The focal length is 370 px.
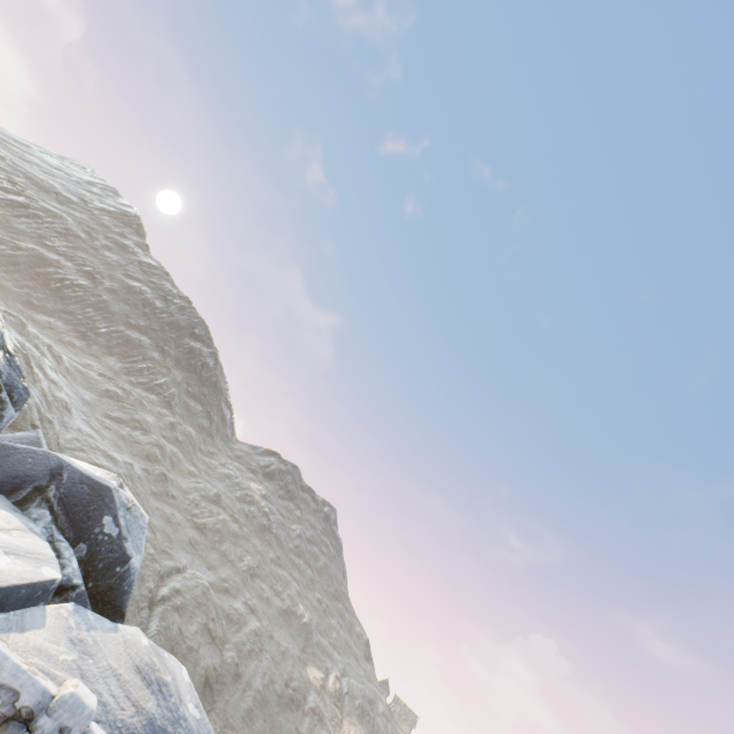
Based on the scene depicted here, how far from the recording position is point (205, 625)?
33000 millimetres

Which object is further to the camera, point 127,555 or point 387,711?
point 387,711

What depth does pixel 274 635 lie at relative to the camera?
45562mm

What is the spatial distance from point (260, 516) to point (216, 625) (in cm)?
3982

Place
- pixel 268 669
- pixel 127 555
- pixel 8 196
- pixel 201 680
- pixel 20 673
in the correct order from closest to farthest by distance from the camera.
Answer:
1. pixel 20 673
2. pixel 127 555
3. pixel 201 680
4. pixel 268 669
5. pixel 8 196

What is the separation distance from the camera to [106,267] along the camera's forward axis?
3019 inches

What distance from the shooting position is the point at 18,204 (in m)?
64.8

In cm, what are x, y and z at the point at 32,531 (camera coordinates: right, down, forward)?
(-1051, 517, 1154)

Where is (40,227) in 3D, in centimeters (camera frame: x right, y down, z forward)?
(-5923, -2530, 6662)

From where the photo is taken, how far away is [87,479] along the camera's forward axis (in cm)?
1489

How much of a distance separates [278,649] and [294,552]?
37174 millimetres

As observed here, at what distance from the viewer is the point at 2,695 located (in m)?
5.93

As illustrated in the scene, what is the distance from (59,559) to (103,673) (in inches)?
164

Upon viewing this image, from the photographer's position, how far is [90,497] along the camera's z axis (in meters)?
14.7

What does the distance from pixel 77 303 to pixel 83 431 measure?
130 ft

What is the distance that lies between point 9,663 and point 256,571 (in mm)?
56504

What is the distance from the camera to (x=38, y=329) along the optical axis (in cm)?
5419

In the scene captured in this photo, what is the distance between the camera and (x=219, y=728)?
86.6ft

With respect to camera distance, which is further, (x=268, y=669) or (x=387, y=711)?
(x=387, y=711)

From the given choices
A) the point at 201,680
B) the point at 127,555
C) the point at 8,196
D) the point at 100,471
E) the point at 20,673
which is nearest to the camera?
the point at 20,673

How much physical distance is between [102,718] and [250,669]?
1308 inches

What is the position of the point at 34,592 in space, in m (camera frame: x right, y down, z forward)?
(-8.52, 5.78, 9.41)

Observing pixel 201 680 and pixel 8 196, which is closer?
pixel 201 680
